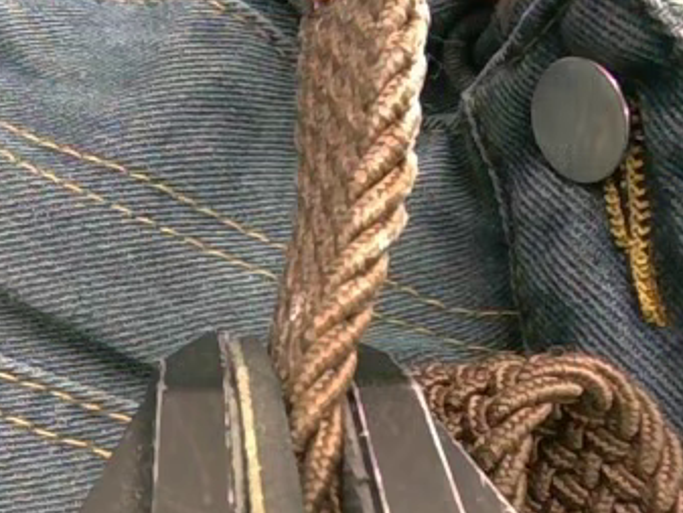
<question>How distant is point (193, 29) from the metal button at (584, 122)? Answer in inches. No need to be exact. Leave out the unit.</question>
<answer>2</answer>
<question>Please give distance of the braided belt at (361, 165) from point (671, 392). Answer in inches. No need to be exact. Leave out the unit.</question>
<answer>2</answer>
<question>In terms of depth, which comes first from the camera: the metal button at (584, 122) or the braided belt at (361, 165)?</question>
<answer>braided belt</answer>
